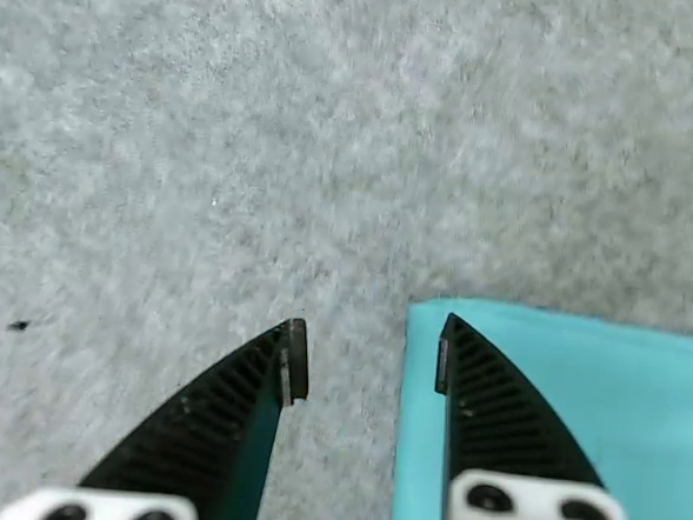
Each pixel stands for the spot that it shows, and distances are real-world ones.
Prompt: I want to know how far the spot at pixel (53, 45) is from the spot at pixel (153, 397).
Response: The direct distance between the spot at pixel (53, 45) and the spot at pixel (153, 397) works out to 13.3 centimeters.

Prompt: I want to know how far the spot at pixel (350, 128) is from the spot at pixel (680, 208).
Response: The direct distance between the spot at pixel (350, 128) and the spot at pixel (680, 208) works out to 13.2 centimeters.

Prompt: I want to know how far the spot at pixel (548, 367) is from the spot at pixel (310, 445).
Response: The direct distance between the spot at pixel (548, 367) and the spot at pixel (310, 445) works out to 9.3 centimeters.

